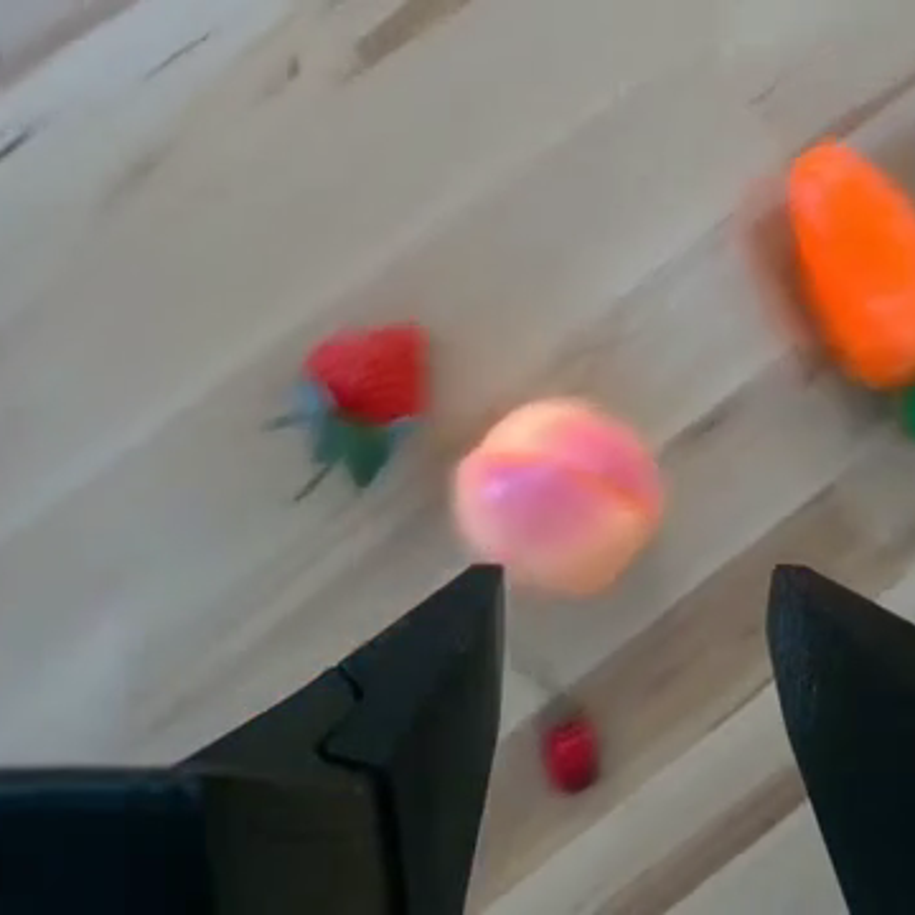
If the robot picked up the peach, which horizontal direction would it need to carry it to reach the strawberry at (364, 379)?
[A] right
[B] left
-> B
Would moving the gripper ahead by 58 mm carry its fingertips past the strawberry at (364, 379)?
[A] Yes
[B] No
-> B
